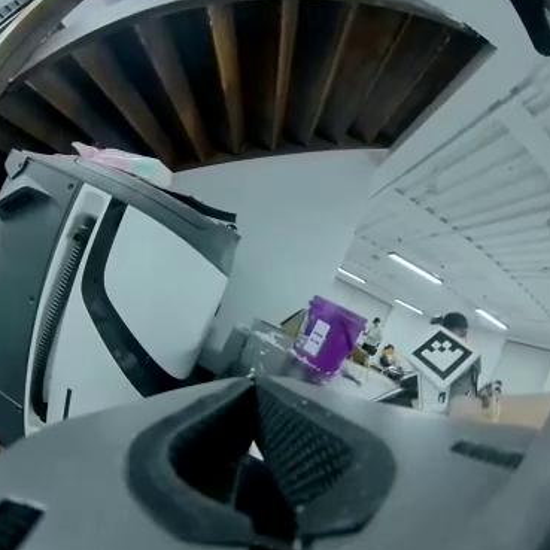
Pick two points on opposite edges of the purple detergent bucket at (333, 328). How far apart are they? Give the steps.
Actual size ≈ 13.6 cm
Edge pixels: (303, 326), (352, 349)
Apparent size = √((352 - 303)² + (349 - 326)²) = 54 px
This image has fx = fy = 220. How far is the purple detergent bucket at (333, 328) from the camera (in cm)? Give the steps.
Distance from the camera = focal length × actual size / apparent size = 220 × 13.6 / 54 = 55.4 cm
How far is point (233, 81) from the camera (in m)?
0.976
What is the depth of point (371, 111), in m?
1.291
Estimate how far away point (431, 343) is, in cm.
21.0
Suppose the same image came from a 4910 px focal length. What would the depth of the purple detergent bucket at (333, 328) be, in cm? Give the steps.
Distance from the camera = focal length × actual size / apparent size = 4910 × 13.6 / 54 = 1236.6 cm
